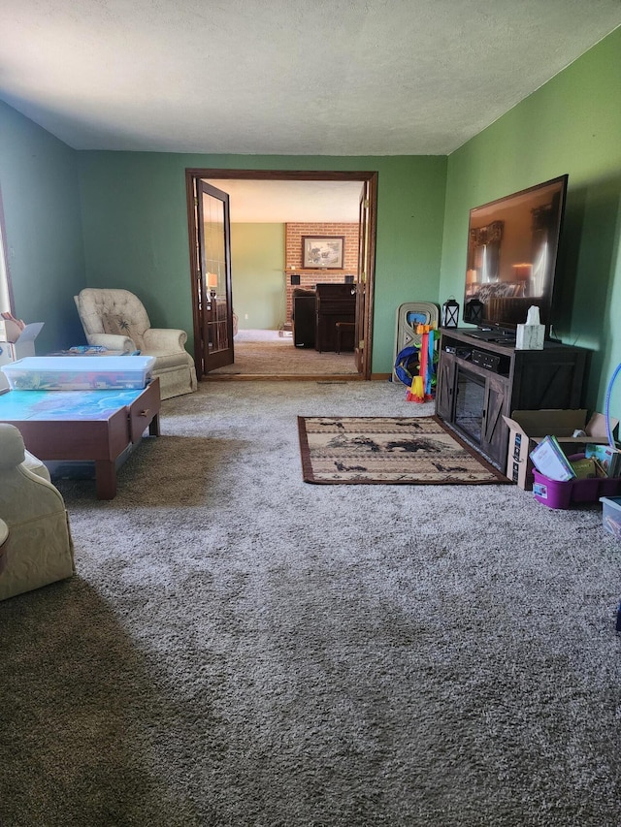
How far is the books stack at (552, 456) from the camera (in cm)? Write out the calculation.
Edge pixels: (544, 437), (570, 480)
True size ≈ 23.5 cm
Size in the image = √((570 − 544)² + (480 − 437)²) = 50 px
Focal length ≈ 530 px
Depth = focal length × true size / size in the image = 530 × 23.5 / 50 = 249.1 cm
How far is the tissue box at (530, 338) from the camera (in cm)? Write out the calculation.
Edge pixels: (515, 337), (544, 337)
True size ≈ 15.6 cm
Size in the image = 544 − 515 = 29 px
Depth = focal length × true size / size in the image = 530 × 15.6 / 29 = 285.1 cm
